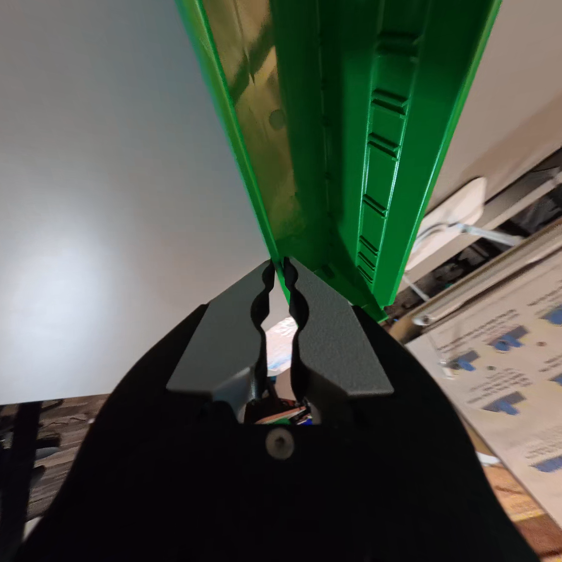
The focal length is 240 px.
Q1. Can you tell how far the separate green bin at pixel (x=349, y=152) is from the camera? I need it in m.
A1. 0.177 metres

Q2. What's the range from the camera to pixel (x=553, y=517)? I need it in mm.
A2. 345 millimetres

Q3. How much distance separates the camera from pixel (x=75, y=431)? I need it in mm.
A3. 2227 millimetres

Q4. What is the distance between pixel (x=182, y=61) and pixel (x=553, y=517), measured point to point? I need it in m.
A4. 0.694 metres

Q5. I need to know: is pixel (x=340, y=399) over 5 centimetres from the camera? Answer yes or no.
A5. yes

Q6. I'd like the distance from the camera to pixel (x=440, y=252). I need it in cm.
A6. 55.0 centimetres

